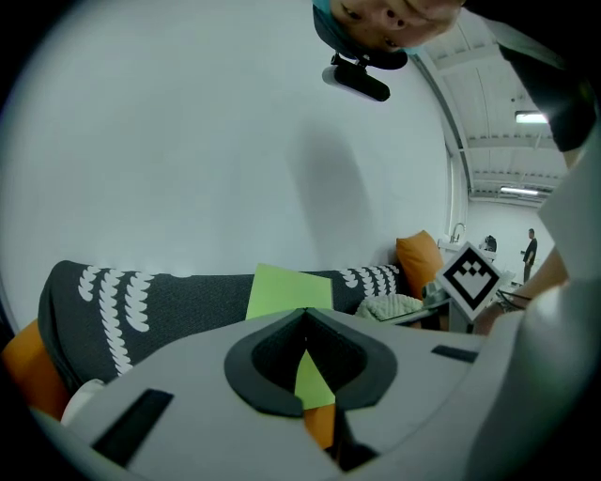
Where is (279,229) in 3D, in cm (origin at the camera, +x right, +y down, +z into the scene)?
(-4.9, -1.3, 30.8)

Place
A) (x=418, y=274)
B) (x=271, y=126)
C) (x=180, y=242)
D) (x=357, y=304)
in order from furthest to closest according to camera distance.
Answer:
1. (x=418, y=274)
2. (x=357, y=304)
3. (x=271, y=126)
4. (x=180, y=242)

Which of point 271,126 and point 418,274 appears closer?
point 271,126

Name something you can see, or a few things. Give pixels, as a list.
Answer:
- book (287, 292)

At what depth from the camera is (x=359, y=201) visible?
0.403 meters

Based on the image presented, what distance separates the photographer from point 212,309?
0.189 metres

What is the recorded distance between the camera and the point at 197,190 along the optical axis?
0.222 metres

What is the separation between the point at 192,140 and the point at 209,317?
322 mm

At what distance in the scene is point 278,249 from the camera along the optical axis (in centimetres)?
31.1

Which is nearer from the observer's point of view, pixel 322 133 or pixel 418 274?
pixel 322 133

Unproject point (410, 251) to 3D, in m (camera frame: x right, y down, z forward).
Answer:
(0.384, 0.056, 0.419)

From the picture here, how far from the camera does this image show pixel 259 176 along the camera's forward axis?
0.273 m

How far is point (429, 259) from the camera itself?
1.290ft

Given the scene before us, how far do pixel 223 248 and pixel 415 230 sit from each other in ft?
2.641

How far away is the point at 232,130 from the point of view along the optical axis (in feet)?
0.756

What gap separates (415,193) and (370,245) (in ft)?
1.441

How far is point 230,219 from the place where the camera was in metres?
0.258

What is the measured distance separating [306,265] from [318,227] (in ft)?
0.327
